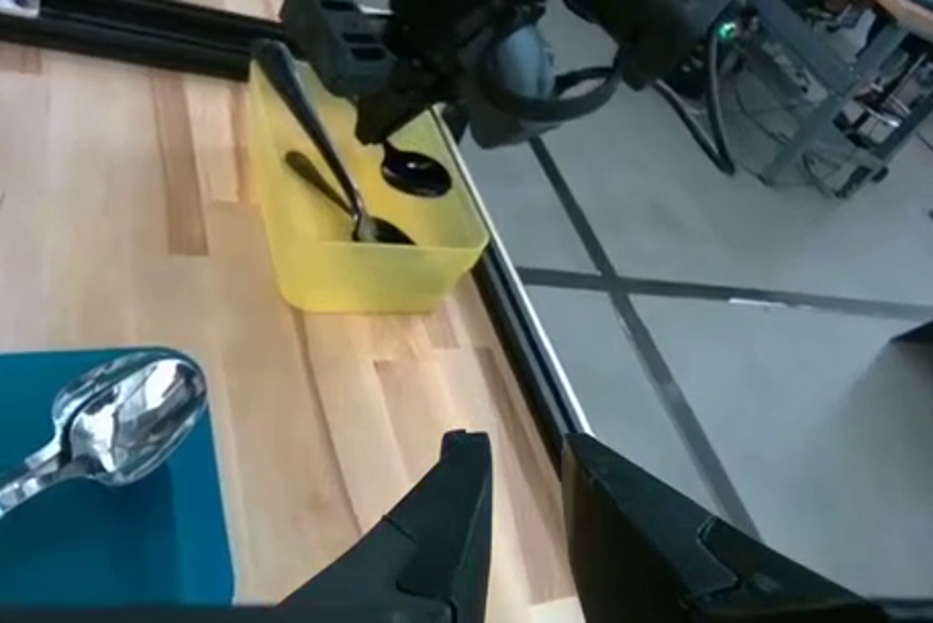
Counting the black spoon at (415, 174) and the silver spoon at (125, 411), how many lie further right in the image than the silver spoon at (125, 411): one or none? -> one
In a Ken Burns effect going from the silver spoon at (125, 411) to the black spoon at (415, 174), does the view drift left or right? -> right
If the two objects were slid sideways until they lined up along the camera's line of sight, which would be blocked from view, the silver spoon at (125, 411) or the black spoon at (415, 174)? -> the black spoon
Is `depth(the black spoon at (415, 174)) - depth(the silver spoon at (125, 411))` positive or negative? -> positive
